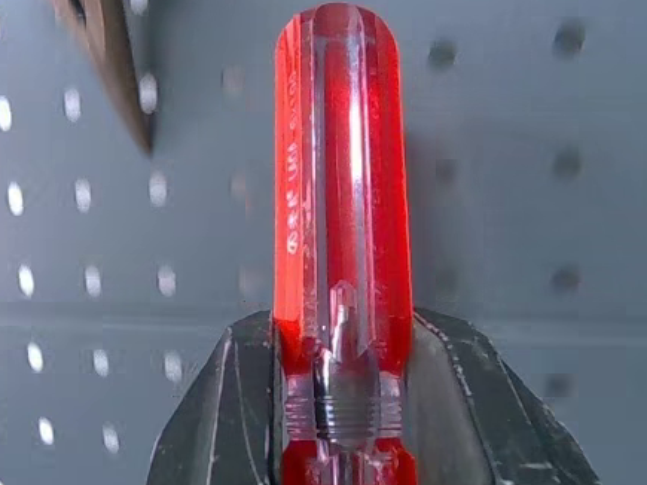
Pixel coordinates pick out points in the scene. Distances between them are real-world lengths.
The Euclidean distance from the point at [298, 18] to the point at [313, 393] measures 7 cm.
Looking through the camera, the point at [350, 429] is about 9 cm away.
The distance between the lens and the point at [40, 188] is 16 cm.
The point at [60, 372] is at a depth of 17 cm.
The range from the camera to the point at [313, 393] is 9 cm.
distance from the point at [60, 372] to the point at [284, 299] is roughly 11 cm
